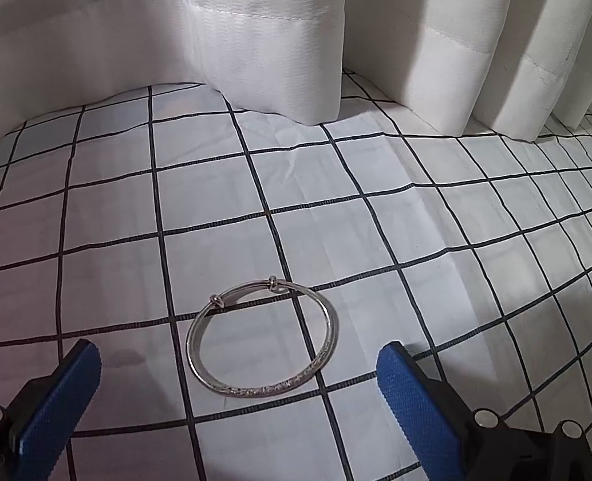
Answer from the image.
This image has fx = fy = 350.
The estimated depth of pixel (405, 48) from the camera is 189 mm.
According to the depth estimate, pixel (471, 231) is 175 mm from the camera.
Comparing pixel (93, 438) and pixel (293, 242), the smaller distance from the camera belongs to pixel (93, 438).
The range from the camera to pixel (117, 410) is 103 mm.
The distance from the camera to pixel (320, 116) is 193 mm.
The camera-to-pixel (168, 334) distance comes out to 122 mm.
